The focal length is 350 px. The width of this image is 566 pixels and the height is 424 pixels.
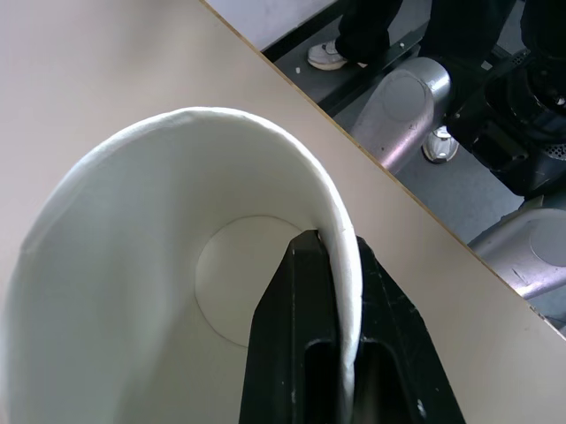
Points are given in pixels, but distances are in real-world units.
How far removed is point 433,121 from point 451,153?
0.91 meters

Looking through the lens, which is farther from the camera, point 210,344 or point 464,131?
point 464,131

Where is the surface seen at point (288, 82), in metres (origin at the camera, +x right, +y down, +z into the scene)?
(0.005, -0.123, 0.323)

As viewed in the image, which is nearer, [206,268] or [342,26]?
[206,268]

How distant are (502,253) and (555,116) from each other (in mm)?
138

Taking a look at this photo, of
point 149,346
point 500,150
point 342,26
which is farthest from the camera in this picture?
point 342,26

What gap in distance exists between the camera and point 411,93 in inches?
13.88

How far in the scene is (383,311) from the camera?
61mm

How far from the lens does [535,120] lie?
0.931 ft

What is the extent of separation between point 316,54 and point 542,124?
1017mm

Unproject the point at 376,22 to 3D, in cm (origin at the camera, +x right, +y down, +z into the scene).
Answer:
(28.5, -58.6, 105.1)

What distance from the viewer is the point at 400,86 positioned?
35.8cm

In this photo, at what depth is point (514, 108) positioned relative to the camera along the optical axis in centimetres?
29.2

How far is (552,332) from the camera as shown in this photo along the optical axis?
0.807 feet

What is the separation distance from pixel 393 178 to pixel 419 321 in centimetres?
25.3

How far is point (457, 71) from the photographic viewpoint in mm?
346

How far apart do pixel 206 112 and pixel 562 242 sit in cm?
37.9

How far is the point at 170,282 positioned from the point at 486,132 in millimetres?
315

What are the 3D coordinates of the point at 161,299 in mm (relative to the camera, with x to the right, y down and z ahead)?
(-39, 27, 112)

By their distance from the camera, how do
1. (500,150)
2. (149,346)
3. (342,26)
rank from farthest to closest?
1. (342,26)
2. (500,150)
3. (149,346)

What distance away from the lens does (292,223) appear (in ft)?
0.39

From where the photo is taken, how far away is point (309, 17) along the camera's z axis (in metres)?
1.21

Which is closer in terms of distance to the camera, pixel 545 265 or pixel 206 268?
pixel 206 268
